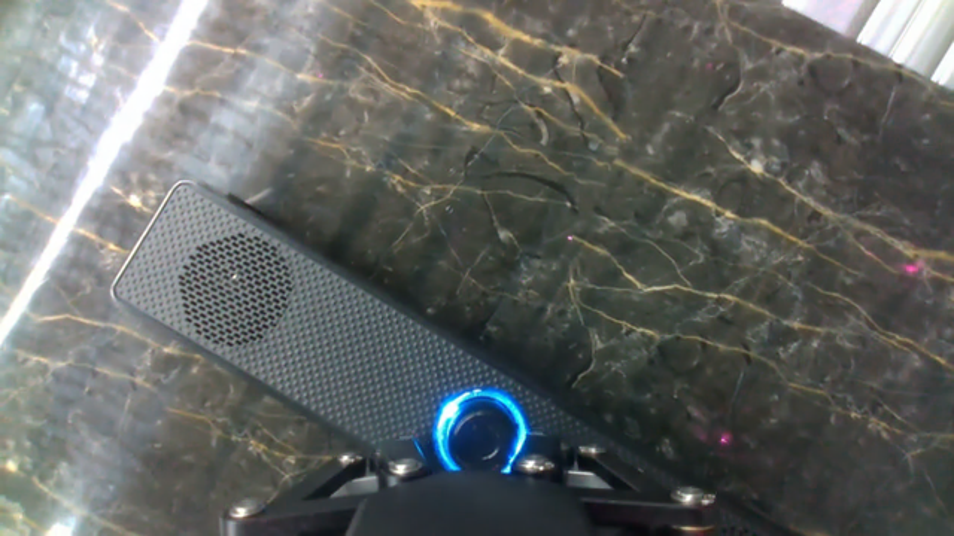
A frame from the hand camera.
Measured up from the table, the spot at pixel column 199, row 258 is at 6.0 cm.
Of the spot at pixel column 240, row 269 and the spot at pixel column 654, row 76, the spot at pixel column 240, row 269 is higher.
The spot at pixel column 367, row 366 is 5.9 cm above the table.
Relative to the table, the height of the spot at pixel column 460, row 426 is 7.0 cm.
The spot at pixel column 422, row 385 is 5.8 cm above the table.
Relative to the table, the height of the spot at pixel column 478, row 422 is 6.8 cm.
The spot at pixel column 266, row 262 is 5.9 cm above the table.
